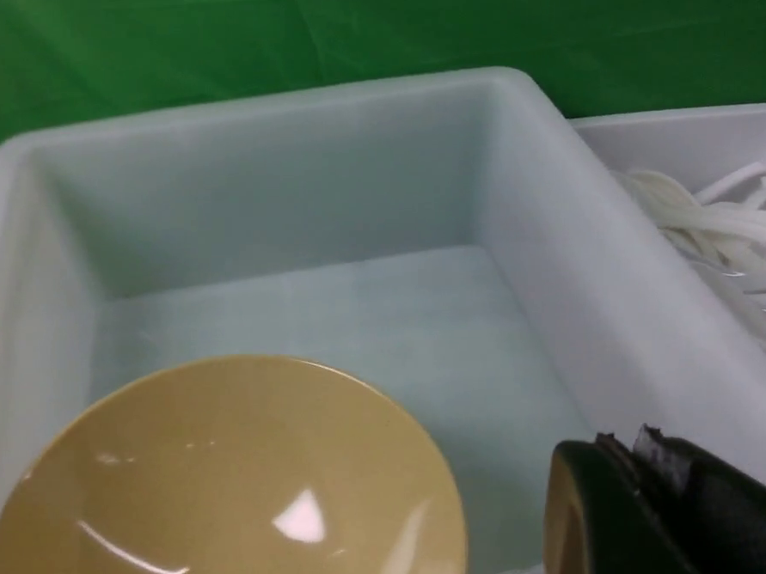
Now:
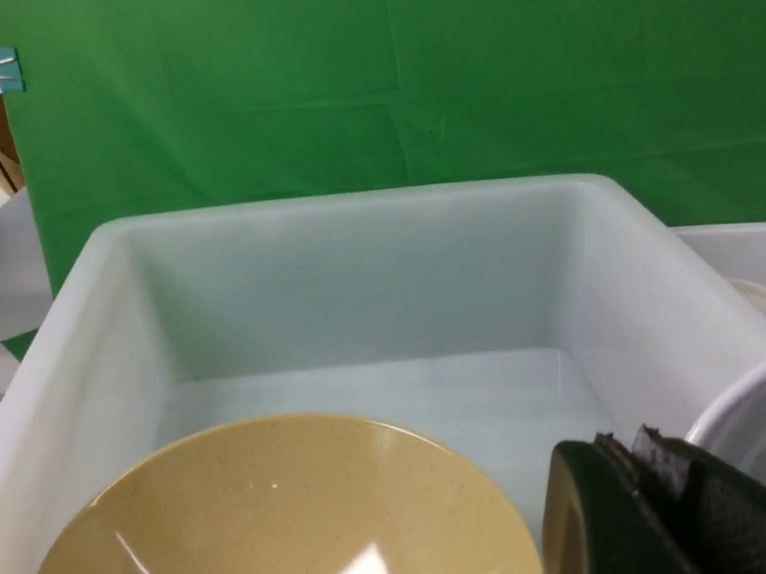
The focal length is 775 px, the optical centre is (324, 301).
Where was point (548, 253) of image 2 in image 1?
[466, 152]
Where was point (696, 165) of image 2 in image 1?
[613, 52]
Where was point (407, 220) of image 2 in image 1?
[326, 128]
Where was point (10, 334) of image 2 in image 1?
out of view
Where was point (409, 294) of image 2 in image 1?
[332, 199]
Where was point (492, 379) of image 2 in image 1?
[415, 278]
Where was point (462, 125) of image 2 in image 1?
[378, 22]
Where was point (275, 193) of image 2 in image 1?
[187, 101]
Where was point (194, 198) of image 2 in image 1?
[101, 109]
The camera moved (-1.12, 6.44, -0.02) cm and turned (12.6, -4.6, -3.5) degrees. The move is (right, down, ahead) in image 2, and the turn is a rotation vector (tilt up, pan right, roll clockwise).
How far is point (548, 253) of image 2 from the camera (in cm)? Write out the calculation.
Match in image 1: (466, 152)
Lens distortion: small
With the camera's turn undone = (466, 152) rotated by (-12.6, 4.6, 3.5) degrees = (532, 334)
Shift in y = 334 - 253 = 81 px
Pixels from centre = 334 - 301 = 33 px
Depth = (focal length · move down - pixels from centre · move ahead) / shift = (775 · 6.44 - 33 · (-0.02)) / 81 = (4991 - (-0.66)) / 81 = 4991.66 / 81 = 61.6 cm
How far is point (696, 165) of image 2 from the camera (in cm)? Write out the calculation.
Match in image 1: (613, 52)
Lens distortion: small
With the camera's turn undone = (613, 52) rotated by (-12.6, 4.6, 3.5) degrees = (682, 245)
Shift in y = 245 - 165 = 80 px
Pixels from centre = 245 - 301 = -56 px
Depth = (focal length · move down - pixels from centre · move ahead) / shift = (775 · 6.44 - (-56) · (-0.02)) / 80 = (4991 - 1.12) / 80 = 4989.88 / 80 = 62.4 cm
